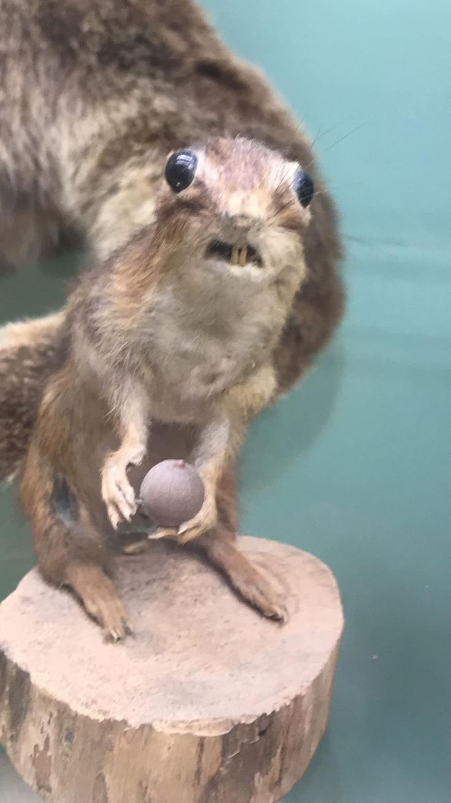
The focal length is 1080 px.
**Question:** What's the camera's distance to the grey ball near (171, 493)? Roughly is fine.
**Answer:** About 0.35 m.

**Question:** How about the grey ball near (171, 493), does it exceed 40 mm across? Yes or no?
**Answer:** No

